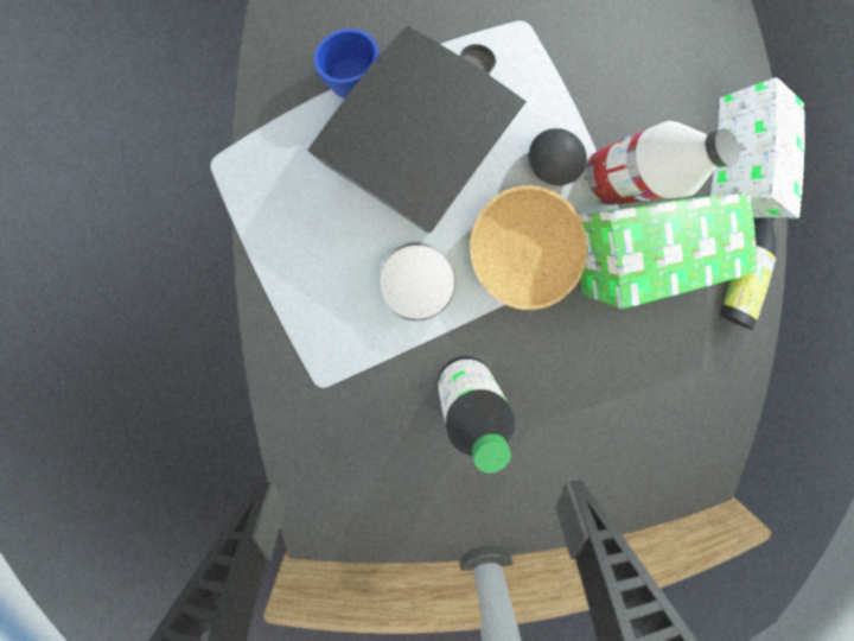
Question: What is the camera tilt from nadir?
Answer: ~12 deg

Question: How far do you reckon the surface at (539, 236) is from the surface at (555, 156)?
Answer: ~10.3cm

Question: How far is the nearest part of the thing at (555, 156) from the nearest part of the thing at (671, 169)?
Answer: ~0.9cm

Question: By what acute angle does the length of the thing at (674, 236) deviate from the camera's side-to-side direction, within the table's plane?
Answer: ~13 deg

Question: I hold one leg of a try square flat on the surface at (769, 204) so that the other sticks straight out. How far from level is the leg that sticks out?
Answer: ~0 deg

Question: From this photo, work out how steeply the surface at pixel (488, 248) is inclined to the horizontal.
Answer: ~35 deg

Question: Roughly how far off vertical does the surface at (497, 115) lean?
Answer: ~90 deg

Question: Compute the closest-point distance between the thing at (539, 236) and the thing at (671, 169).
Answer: ~4.1cm

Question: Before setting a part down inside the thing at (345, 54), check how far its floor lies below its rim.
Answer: ~5.9cm

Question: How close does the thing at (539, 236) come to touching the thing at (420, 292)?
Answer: ~2.0cm

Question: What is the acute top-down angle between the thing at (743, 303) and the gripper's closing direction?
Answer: ~70 deg

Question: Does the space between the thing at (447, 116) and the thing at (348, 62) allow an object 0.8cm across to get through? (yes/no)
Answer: No

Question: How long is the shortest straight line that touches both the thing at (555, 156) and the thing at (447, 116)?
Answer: ~3.1cm

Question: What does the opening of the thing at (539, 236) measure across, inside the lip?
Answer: ~12.6cm

